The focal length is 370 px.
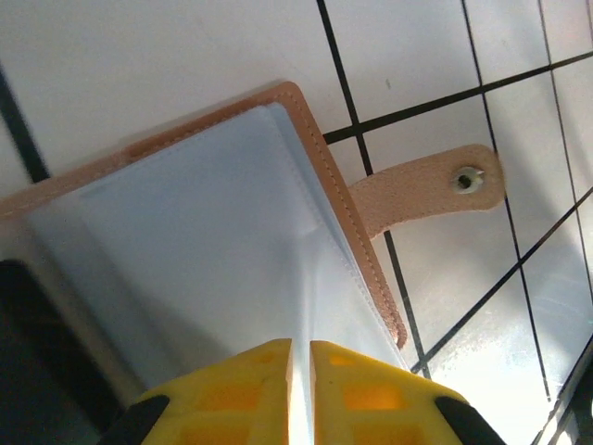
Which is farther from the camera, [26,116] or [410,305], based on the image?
[410,305]

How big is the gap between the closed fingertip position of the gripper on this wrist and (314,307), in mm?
23

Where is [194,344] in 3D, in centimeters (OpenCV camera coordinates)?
(-2.5, 3.0, 9.1)

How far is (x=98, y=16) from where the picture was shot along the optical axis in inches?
3.41

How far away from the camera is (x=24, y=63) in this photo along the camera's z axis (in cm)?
7.8

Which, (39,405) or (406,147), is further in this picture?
(406,147)

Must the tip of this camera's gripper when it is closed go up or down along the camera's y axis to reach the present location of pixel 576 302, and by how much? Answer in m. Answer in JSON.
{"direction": "down", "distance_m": 0.021}

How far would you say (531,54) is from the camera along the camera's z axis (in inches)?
8.96

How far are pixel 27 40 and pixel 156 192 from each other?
0.041m

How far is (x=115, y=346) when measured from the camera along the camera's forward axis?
8.4 cm

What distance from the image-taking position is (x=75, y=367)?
7.7 centimetres

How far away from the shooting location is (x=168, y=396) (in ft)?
0.213

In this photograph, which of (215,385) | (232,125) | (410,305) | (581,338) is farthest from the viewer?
(581,338)

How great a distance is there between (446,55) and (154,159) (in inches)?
5.83

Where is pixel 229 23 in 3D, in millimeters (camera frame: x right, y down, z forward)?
(-19, -59, 107)

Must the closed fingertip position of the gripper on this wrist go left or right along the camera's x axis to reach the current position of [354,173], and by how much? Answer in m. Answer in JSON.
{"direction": "right", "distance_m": 0.020}

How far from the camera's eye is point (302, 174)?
115 millimetres

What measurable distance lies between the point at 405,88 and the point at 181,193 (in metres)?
0.108

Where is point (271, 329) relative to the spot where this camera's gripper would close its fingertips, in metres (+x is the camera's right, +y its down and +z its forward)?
(-0.008, -0.004, 0.011)

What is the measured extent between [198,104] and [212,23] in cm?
2.4

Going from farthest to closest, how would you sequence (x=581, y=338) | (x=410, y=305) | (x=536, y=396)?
(x=581, y=338), (x=536, y=396), (x=410, y=305)

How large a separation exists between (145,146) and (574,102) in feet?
1.015

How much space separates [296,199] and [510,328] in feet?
0.526

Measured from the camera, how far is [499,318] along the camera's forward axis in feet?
0.633

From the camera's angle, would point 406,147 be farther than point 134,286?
Yes

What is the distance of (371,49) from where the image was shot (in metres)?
0.142

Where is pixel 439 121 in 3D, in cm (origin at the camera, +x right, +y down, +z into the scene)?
(6.6, -4.7, 16.7)
